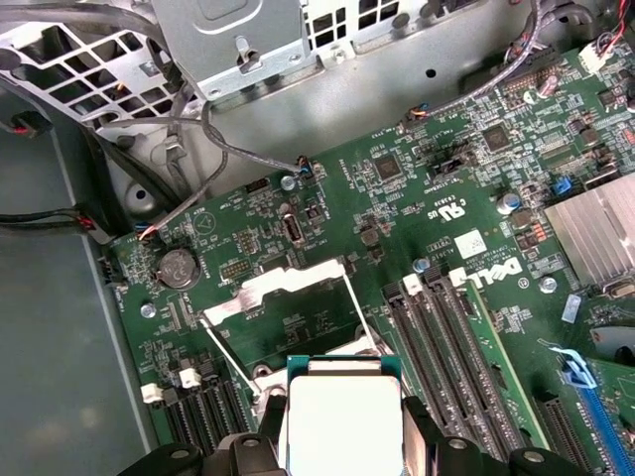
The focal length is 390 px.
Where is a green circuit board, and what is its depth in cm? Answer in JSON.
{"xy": [380, 202], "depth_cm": 20.6}
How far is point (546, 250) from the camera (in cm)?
19.5
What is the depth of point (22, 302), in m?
0.155
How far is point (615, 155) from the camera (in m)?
0.197
